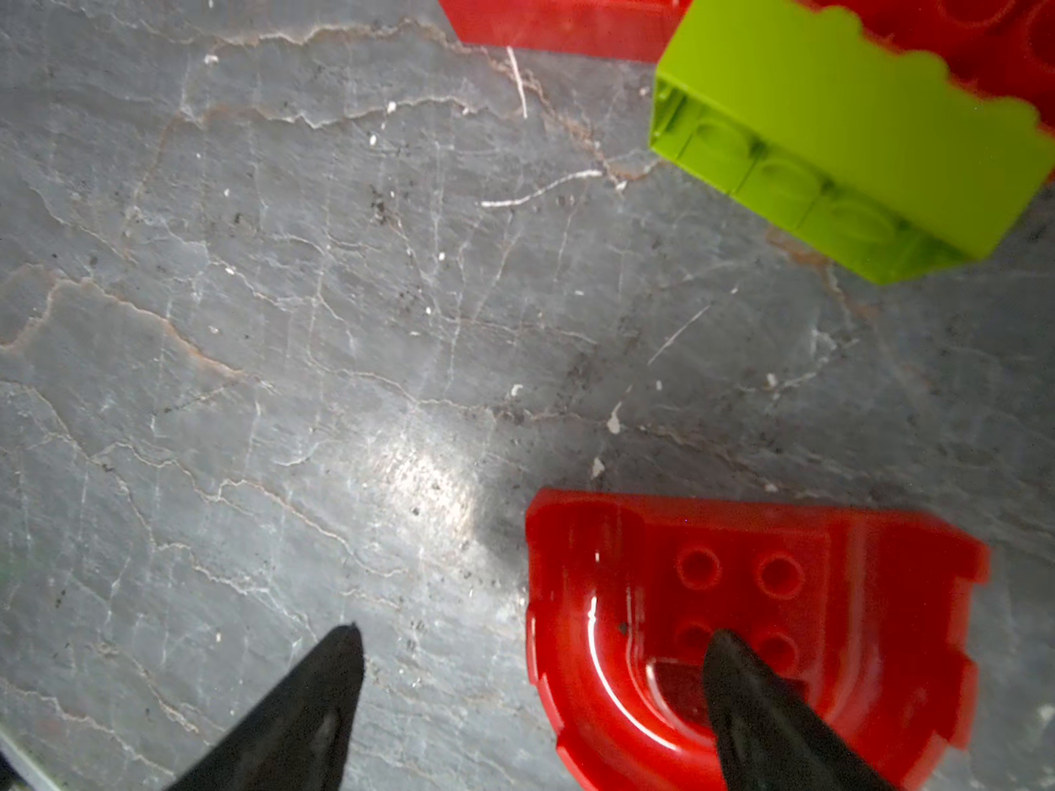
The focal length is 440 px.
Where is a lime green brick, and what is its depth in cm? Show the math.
Location: (898, 169)
Endpoints: (668, 45), (1012, 224)
Span in pixels = sqrt((1012 - 668)**2 + (224 - 45)**2) = 388 px
Physical span ~ 6.4 cm
Depth = focal length * physical span / span in pixels = 440 * 6.4 / 388 = 7.3 cm
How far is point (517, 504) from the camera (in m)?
0.127
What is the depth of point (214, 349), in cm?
14.5
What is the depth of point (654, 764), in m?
0.110
